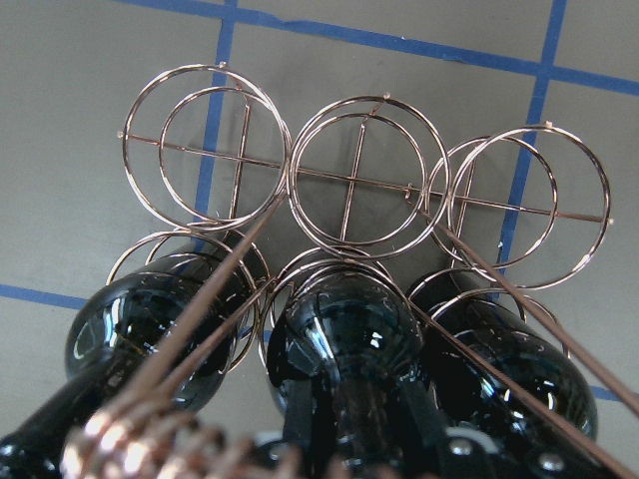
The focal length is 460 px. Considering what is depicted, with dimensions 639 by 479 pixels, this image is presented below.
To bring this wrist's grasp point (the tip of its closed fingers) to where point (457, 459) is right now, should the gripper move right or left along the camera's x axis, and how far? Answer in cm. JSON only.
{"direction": "right", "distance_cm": 2.0}

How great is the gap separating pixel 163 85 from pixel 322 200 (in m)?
0.15

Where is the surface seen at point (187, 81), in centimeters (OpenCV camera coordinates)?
(-10.3, -11.6, 34.4)

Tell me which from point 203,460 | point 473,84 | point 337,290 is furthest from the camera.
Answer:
point 473,84

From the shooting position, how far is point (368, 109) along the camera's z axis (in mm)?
344

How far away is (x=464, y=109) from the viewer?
0.34 m

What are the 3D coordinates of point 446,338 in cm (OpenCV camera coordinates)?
(6.3, 5.3, 24.1)

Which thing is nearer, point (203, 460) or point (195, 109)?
point (203, 460)

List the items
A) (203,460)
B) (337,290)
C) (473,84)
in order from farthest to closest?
(473,84) → (337,290) → (203,460)

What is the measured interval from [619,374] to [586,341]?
0.04 m

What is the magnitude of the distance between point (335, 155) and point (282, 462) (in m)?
0.27

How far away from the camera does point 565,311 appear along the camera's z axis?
367 mm

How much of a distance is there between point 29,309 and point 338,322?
0.31 m

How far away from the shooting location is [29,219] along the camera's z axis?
36.1cm

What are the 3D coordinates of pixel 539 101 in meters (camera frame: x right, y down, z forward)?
(0.159, -0.101, 0.342)

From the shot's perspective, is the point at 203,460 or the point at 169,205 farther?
the point at 169,205

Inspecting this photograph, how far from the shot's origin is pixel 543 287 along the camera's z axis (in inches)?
14.21

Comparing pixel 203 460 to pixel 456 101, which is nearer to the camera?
pixel 203 460

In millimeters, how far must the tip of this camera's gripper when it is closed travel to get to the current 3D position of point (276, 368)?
45

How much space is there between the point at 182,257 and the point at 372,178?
0.502 feet

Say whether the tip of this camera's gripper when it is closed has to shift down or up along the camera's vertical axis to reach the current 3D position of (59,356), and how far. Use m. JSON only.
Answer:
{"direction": "down", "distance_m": 0.039}

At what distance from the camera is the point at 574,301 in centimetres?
36.6

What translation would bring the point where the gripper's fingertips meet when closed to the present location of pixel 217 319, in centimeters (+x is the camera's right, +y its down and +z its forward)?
(-6.7, -1.7, 8.1)

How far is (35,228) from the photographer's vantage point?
14.24 inches

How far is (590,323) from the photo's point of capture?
36.8cm

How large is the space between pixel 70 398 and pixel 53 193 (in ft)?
0.85

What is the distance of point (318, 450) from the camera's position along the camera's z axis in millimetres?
120
